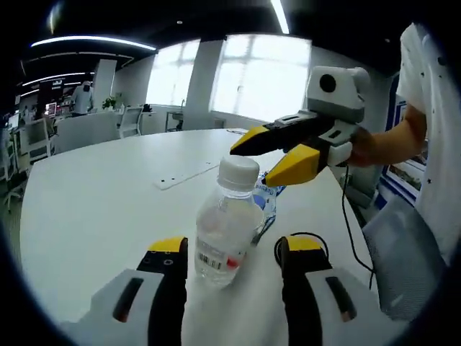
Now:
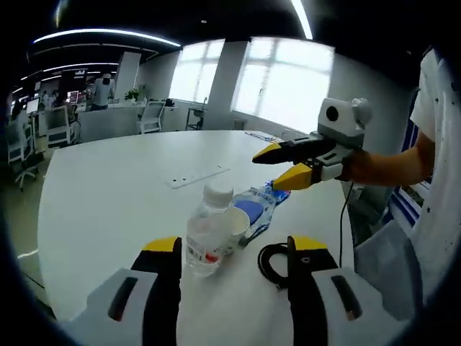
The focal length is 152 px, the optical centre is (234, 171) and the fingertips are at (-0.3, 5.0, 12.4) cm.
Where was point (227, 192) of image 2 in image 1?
[254, 168]
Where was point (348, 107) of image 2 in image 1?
[347, 75]
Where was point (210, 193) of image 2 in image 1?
[231, 170]
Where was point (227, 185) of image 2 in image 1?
[249, 160]
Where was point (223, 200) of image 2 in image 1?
[249, 180]
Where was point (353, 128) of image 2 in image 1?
[355, 100]
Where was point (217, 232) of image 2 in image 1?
[237, 227]
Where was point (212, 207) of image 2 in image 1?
[235, 190]
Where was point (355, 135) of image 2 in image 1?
[359, 108]
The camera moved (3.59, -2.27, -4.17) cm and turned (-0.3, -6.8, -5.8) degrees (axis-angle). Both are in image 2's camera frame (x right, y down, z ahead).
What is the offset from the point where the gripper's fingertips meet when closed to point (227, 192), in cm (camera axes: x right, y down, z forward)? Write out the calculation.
Same point in image 1: (254, 168)
Lens distortion: small
With the camera's turn undone = (254, 168) rotated by (0.3, 6.8, 5.8) degrees = (273, 170)
Parallax in x = 273 - 227 = 46 px
Pixels from centre = 273 - 234 = 39 px
Depth = (focal length * move right - pixels from centre * move ahead) / parallax = (152 * 3.59 - 39 * (-4.17)) / 46 = (545.68 - (-162.63)) / 46 = 708.31 / 46 = 15.4 cm
Right of the camera = (x - centre x) * depth / focal length = (227 - 234) * 15.4 / 152 = -0.7 cm
Down from the camera = (y - centre y) * depth / focal length = (192 - 171) * 15.4 / 152 = 2.1 cm
Offset = (right, down, depth) - fingertips = (-0.7, 2.1, 15.4) - (-0.3, 5.0, 12.4) = (-0.4, -2.9, 3.0) cm
Would the fingertips close on that exact spot? no
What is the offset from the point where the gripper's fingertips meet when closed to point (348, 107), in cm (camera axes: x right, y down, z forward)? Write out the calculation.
Same point in image 1: (347, 75)
Lens distortion: too large to triangulate
Depth ≈ 15.5 cm
Right of the camera ≈ 16.0 cm
Down from the camera ≈ -8.9 cm
Offset = (right, down, depth) - fingertips = (16.0, -8.9, 15.5) - (-0.3, 5.0, 12.4) = (16.3, -13.9, 3.1) cm
Would the fingertips close on that exact spot? no
